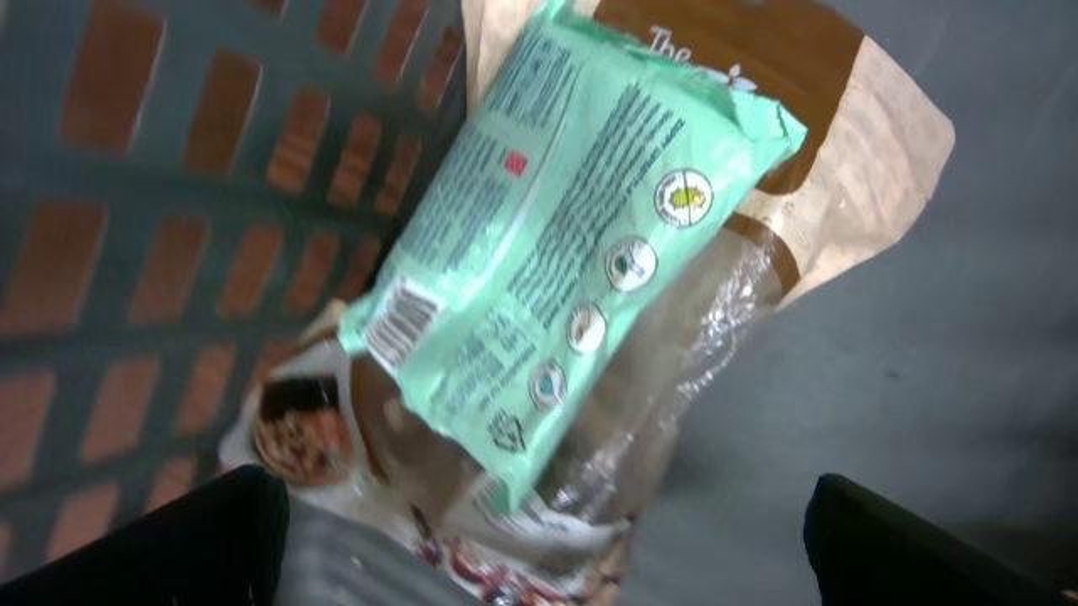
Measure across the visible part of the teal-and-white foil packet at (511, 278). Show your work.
Physical size ~ 12.3 cm
Edges: (411, 408), (679, 64)
Size in the image = sqrt((679 - 411)**2 + (408 - 64)**2) = 436 px
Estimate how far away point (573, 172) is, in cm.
14.2
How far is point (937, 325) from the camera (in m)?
0.173
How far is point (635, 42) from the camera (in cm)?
14.4
